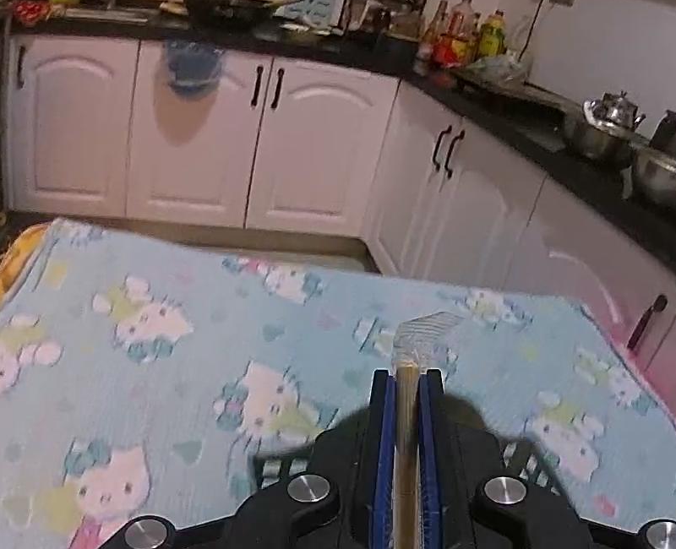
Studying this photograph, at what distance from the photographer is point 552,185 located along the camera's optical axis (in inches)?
34.46

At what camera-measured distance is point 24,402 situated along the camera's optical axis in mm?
370

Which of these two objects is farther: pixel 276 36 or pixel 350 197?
pixel 350 197

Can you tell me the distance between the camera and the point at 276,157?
5.291 feet

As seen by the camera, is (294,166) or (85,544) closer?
(85,544)

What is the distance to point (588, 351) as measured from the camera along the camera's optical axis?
0.62 metres

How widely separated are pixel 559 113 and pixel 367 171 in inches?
27.06

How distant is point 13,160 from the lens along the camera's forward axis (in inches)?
54.63

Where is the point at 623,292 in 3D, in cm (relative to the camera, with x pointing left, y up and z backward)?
(-42.6, -2.9, -70.0)

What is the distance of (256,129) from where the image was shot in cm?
154.7

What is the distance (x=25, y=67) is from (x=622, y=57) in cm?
180.2

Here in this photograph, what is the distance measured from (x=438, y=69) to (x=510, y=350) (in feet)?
4.14

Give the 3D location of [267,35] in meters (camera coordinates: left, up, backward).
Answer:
(0.232, 0.727, -1.471)

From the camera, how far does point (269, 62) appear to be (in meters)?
1.45

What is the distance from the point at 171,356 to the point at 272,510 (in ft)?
1.38

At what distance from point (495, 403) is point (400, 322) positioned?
0.493 feet

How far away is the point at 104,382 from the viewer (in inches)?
16.47

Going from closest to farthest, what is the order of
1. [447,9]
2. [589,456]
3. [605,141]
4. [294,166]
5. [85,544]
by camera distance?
1. [85,544]
2. [589,456]
3. [605,141]
4. [294,166]
5. [447,9]

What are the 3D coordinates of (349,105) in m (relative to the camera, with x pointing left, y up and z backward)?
(-0.028, 0.524, -1.567)

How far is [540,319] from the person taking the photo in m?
0.67

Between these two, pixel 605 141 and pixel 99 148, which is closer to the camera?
pixel 605 141

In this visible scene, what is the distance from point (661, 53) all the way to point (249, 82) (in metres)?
1.21

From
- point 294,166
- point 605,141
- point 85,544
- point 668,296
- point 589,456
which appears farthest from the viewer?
point 294,166
